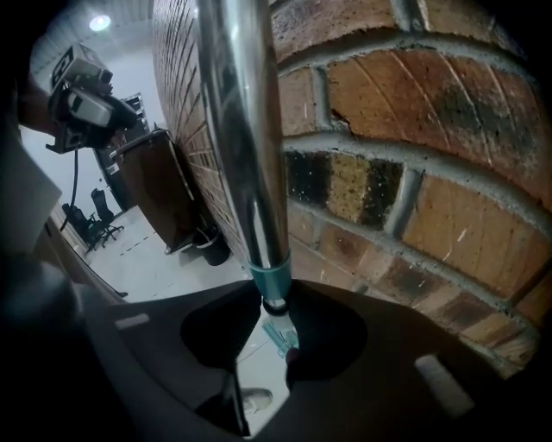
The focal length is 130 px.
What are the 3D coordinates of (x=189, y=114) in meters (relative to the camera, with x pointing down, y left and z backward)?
(-0.326, 0.278, -0.304)

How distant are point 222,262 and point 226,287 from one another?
1.097m

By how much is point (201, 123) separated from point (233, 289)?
363 mm

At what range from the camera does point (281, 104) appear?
87 millimetres

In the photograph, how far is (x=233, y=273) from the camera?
0.976 m

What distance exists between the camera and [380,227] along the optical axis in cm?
7.7

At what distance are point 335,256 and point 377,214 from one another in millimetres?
71

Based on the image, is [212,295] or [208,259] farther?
[208,259]

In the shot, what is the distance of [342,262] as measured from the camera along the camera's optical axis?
0.124 meters

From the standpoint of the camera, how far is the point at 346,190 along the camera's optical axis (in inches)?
3.40

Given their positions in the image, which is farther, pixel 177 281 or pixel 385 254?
pixel 177 281

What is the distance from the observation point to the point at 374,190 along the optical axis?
0.070 meters

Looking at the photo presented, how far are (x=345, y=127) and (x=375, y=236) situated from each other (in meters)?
0.078

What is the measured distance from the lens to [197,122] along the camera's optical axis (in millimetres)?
272

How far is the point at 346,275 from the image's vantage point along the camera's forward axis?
13.0cm

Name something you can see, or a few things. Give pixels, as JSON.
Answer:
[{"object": "mop", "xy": [244, 129]}]

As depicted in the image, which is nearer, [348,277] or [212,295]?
[212,295]

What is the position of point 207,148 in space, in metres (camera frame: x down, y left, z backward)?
(-0.181, 0.183, -0.297)
